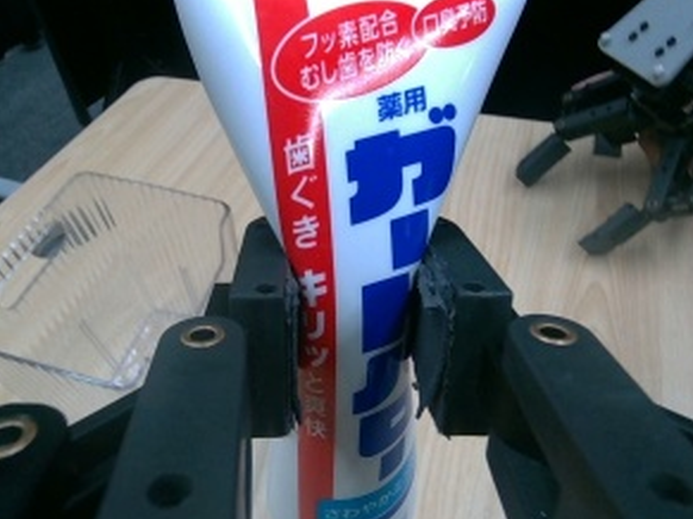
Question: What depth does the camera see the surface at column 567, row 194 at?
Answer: 0.410 m

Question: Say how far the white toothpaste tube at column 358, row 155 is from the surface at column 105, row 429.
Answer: 0.053 m

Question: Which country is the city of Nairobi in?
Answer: Kenya

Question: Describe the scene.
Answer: A black gripper holds a white, red and blue tube with Japanese writing upright between its jaws. Behind it is a light wood-grain tabletop with a clear plastic container on the left. Part of another dark robotic gripper is visible at the upper right.

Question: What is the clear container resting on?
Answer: The clear container is resting on a light wooden table.

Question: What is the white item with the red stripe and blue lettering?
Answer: It is a tube of Japanese toothpaste.

